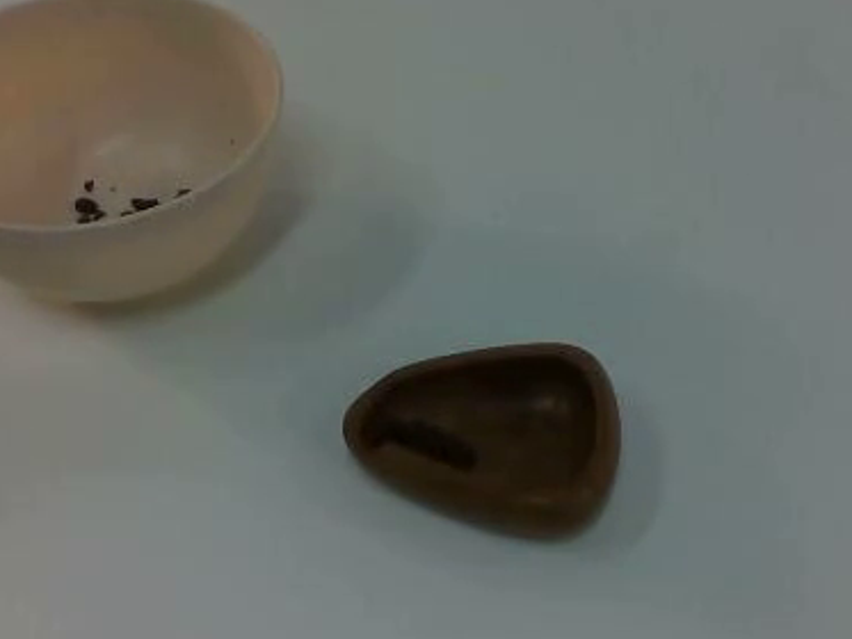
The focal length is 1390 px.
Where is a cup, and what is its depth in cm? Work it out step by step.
Position in the image: (524, 427)
Opposite edges: (346, 440), (620, 440)
Apparent size = 620 - 346 = 274 px
Physical size: about 9.4 cm
Distance = focal length * physical size / apparent size = 1390 * 9.4 / 274 = 47.7 cm
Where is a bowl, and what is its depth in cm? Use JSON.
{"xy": [78, 92], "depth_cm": 58.2}
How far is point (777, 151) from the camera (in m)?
0.599
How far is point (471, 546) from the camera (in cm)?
46.9
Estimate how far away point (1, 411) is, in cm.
51.5
